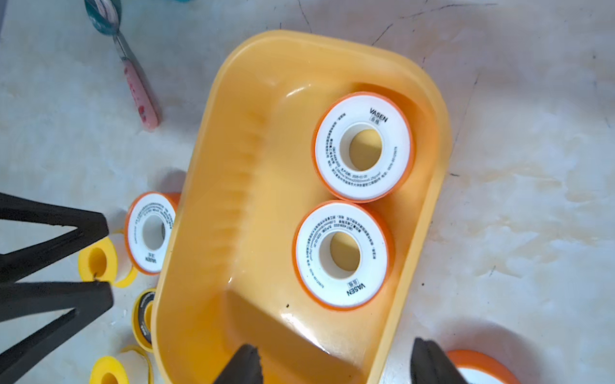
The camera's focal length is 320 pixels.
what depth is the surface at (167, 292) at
Roughly 25.4 centimeters
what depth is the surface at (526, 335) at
Roughly 19.7 centimeters
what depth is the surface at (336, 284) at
Roughly 23.1 centimeters
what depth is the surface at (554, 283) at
Roughly 19.0 centimeters
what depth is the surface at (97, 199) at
Roughly 39.2 centimeters
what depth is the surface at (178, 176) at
Roughly 33.8 centimeters
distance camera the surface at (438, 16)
Roughly 22.4 centimeters
